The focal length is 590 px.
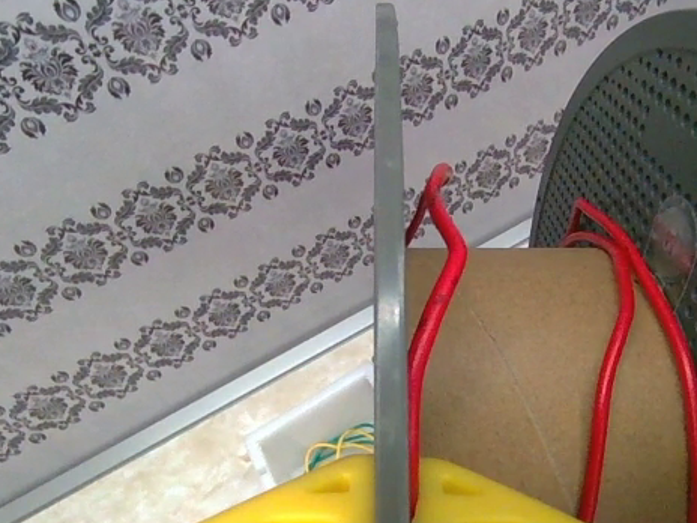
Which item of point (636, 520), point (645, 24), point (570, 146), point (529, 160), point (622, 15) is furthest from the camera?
point (529, 160)

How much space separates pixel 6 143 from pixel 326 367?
334 mm

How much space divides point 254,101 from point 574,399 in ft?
1.27

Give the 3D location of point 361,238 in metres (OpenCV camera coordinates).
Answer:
(0.013, -0.023, 0.587)

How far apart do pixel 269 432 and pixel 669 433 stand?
40.1 cm

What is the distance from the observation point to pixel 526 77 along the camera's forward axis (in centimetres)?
54.3

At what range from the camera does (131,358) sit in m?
0.56

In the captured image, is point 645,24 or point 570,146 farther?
point 570,146

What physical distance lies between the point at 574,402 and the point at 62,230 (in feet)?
1.41

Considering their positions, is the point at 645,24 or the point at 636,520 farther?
the point at 645,24

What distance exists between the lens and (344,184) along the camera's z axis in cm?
53.6

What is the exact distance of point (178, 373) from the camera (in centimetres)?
59.9

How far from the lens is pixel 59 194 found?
1.419ft

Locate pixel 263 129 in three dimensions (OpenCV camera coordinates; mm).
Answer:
(-65, -102, 468)

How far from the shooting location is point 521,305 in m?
0.12

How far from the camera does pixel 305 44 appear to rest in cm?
43.7

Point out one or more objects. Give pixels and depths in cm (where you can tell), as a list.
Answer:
- red wire [696, 421]
- spool [388, 209]: 6.8 cm

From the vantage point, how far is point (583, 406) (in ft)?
0.36
